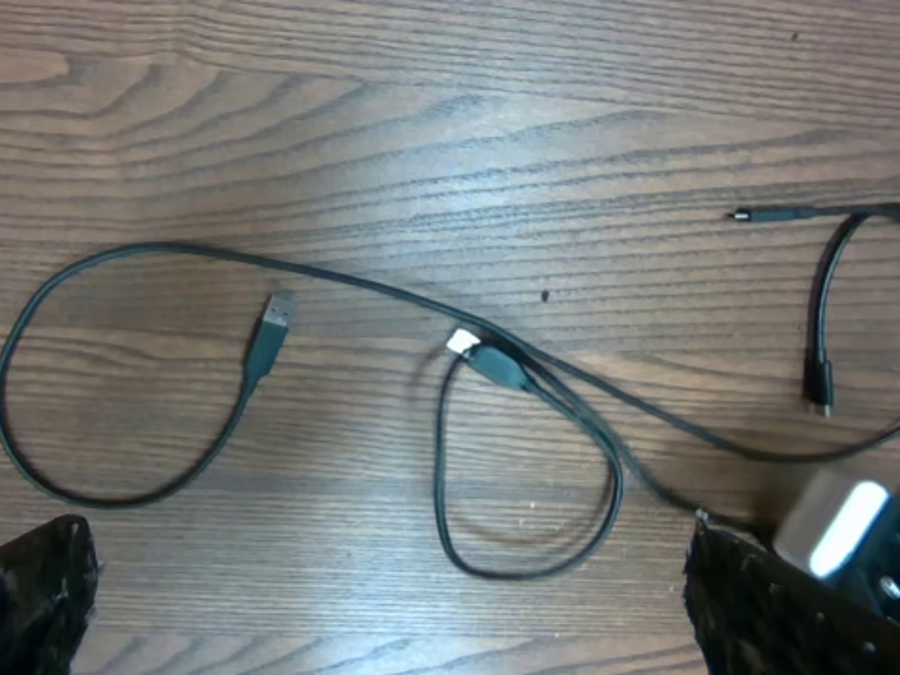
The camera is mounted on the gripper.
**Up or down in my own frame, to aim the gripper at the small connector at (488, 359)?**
down

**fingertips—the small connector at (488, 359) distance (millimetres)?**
214 mm

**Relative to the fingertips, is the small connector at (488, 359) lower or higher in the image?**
higher

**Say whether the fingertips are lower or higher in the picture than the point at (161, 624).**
higher

